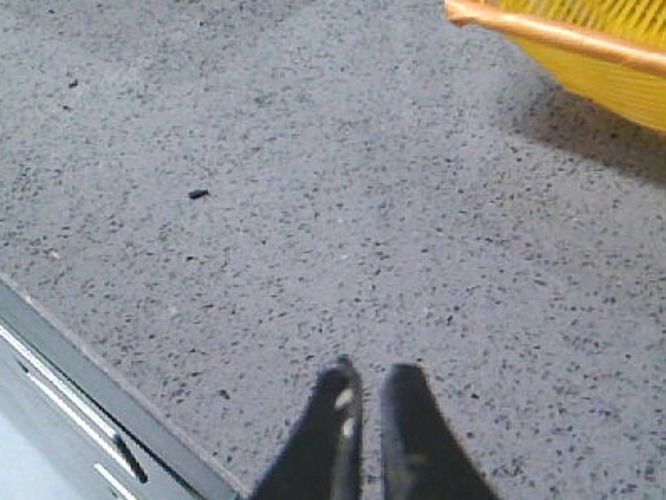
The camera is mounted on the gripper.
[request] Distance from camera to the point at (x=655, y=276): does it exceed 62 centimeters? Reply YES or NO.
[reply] NO
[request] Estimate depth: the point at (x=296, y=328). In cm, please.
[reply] 31.0 centimeters
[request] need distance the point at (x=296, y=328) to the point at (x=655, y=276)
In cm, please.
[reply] 13.4 centimeters
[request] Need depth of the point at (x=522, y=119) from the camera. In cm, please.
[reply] 36.6 centimeters
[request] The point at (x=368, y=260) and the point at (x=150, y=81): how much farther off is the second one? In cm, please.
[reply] 9.9 centimeters
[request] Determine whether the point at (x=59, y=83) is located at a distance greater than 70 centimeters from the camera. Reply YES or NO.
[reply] NO
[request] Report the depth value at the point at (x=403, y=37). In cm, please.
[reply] 42.0 centimeters
